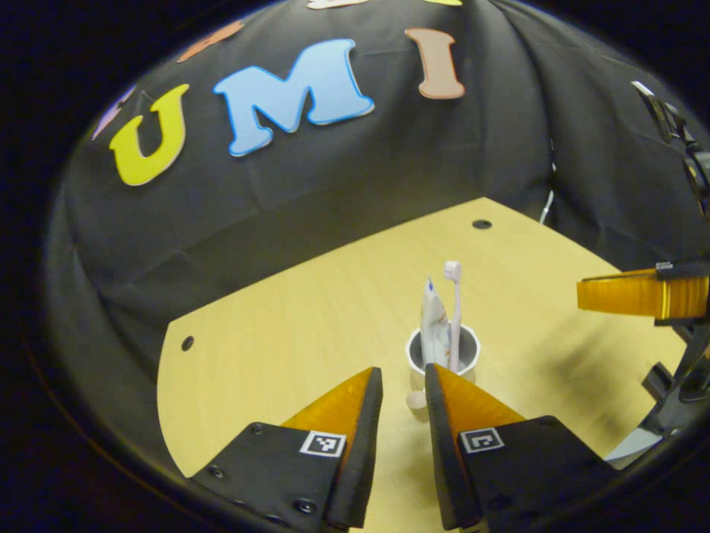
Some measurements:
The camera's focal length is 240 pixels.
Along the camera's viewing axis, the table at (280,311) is 53.6 cm out.
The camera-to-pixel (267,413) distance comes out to 32.5 cm.
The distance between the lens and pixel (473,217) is 60.1 cm.
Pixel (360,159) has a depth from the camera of 54.7 cm.
